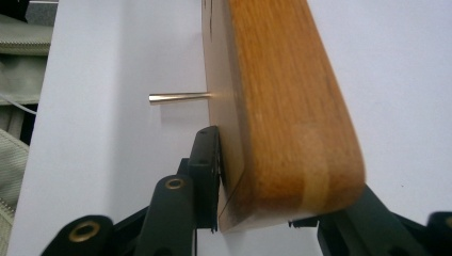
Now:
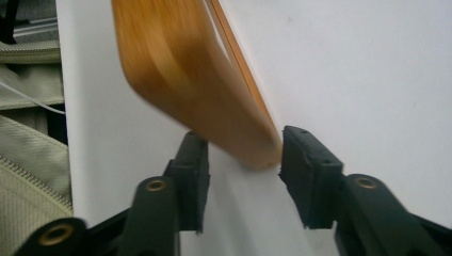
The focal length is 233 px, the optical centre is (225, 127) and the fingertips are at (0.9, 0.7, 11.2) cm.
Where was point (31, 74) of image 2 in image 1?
[19, 64]
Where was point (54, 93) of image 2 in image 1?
[37, 90]
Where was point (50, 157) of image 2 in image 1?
[13, 160]
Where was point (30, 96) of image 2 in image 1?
[8, 91]
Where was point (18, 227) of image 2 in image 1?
out of view
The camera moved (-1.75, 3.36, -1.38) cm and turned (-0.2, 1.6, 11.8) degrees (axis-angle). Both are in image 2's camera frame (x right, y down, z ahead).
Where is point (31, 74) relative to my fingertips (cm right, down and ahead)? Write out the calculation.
Same point in image 1: (19, 64)
Lens distortion: small
With the camera's turn undone = (19, 64) rotated by (0.2, -1.6, -11.8) degrees = (-2, 107)
Shift in x = -2 - 31 = -33 px
Pixels from centre = -2 - 225 = -227 px
Depth = (focal length · move right - pixels from centre · move ahead) / shift = (233 · (-1.75) - (-227) · (-1.38)) / (-33) = (-407.75 - 313.26) / (-33) = -721.01 / (-33) = 21.8 cm
Right of the camera ≈ -18.4 cm
Down from the camera ≈ -5.1 cm
Offset = (right, down, depth) - fingertips = (-18.4, -5.1, 21.8) - (0.9, 0.7, 11.2) = (-19.3, -5.8, 10.6) cm
Between the fingers? no
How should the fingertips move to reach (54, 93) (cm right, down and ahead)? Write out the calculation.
Same point in image 1: (37, 90)
Lens distortion: small
With the camera's turn undone = (37, 90) rotated by (0.2, -1.6, -11.8) degrees = (22, 129)
Shift in y = 129 - 93 = 36 px
Pixels from centre = 129 - 127 = 2 px
Depth = (focal length · move down - pixels from centre · move ahead) / shift = (233 · 3.36 - 2 · (-1.38)) / 36 = (782.88 - (-2.76)) / 36 = 785.64 / 36 = 21.8 cm
Right of the camera ≈ -16.2 cm
Down from the camera ≈ -3.3 cm
Offset = (right, down, depth) - fingertips = (-16.2, -3.3, 21.8) - (0.9, 0.7, 11.2) = (-17.1, -4.0, 10.6) cm
Between the fingers? no
